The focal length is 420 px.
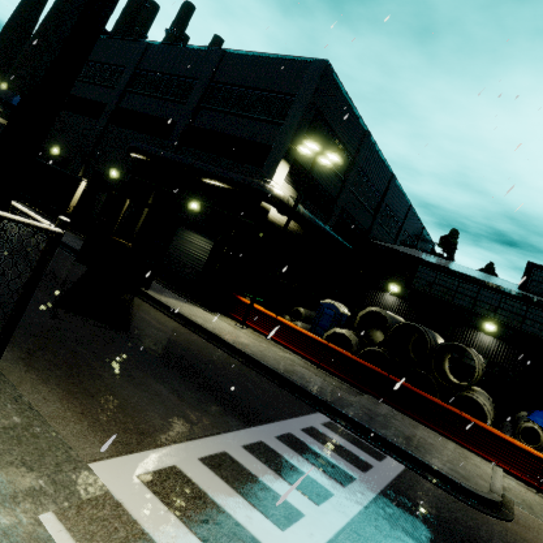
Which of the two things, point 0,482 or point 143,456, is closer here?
point 0,482

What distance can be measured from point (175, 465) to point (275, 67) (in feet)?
74.6

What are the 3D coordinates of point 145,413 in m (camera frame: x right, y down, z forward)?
(-2.39, 2.66, 8.56)

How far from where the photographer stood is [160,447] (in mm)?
7621

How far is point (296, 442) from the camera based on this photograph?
10447 mm

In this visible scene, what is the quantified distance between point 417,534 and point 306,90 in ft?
66.7

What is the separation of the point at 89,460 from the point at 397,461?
8828 mm

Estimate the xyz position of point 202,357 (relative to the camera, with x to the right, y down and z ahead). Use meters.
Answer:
(-2.15, 2.65, 13.91)

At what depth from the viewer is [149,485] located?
6504mm

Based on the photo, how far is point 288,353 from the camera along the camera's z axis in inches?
796

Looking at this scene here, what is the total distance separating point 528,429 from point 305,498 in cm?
1995

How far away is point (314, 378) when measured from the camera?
1672 cm

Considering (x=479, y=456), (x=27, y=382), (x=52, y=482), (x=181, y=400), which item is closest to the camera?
(x=52, y=482)

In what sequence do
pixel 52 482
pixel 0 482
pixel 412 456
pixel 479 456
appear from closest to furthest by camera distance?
1. pixel 0 482
2. pixel 52 482
3. pixel 412 456
4. pixel 479 456

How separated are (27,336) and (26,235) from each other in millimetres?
13979

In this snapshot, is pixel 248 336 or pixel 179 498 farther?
pixel 248 336

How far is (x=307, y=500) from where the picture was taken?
8.02 m

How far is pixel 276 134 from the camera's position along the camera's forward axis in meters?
22.7

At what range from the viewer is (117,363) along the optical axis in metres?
10.4

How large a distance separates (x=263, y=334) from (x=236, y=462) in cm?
1304

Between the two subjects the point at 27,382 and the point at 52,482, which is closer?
the point at 52,482

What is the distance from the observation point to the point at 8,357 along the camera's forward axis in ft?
27.5

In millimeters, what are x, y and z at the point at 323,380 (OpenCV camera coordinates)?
(2115, 4193, 16971)
